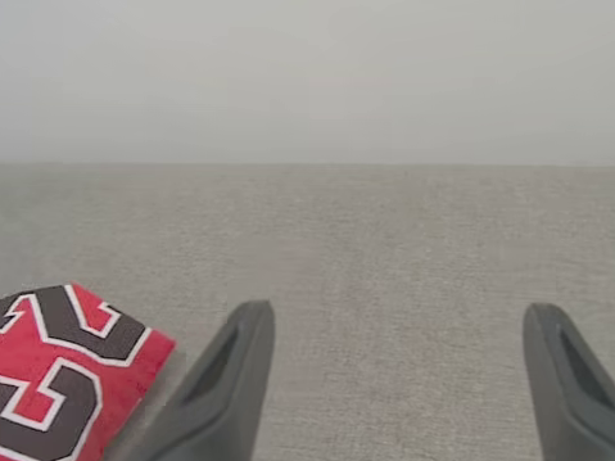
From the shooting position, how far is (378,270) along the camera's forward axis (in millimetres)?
359

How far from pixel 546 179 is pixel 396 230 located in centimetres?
11.9

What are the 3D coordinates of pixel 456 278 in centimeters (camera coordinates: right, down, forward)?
(8.2, 2.6, 34.2)

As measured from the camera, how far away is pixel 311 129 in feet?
2.291

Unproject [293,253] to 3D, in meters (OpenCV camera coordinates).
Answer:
(-0.007, 0.014, 0.386)

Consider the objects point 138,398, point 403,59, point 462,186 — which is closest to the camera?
point 138,398

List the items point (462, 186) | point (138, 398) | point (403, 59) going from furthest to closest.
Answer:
1. point (403, 59)
2. point (462, 186)
3. point (138, 398)

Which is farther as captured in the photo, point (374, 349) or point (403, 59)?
point (403, 59)

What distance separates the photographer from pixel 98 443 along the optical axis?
0.880ft

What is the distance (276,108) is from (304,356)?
428 mm

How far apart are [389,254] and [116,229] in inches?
7.56

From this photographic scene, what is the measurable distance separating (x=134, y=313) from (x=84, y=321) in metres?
0.071

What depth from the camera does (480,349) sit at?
0.297 meters

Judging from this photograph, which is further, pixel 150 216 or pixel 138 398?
pixel 150 216

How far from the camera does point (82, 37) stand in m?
0.699

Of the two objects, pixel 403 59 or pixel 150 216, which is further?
pixel 403 59

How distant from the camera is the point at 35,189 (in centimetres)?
53.3

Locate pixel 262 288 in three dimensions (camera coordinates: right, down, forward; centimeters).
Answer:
(-2.4, 3.2, 36.1)

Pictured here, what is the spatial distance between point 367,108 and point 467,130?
0.357ft

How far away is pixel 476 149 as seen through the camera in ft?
2.175

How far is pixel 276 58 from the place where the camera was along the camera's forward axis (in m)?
0.663

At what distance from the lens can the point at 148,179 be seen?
51.5 centimetres

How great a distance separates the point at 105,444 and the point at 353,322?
0.407ft
